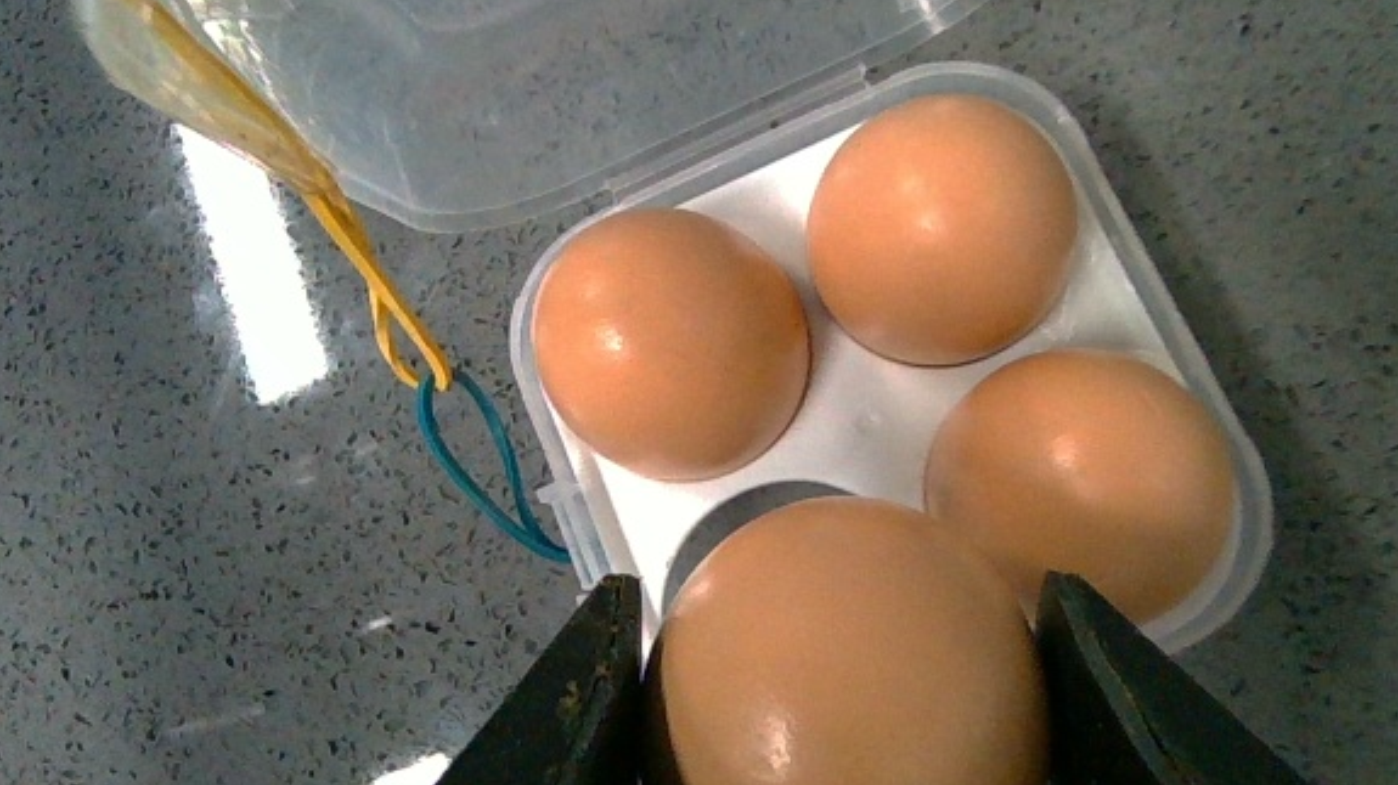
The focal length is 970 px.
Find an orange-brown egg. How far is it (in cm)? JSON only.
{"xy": [847, 720], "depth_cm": 8.0}
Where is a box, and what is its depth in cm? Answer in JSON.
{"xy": [883, 419], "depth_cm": 15.1}
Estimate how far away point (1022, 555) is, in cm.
12.7
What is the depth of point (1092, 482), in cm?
12.2
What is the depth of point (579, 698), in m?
0.078
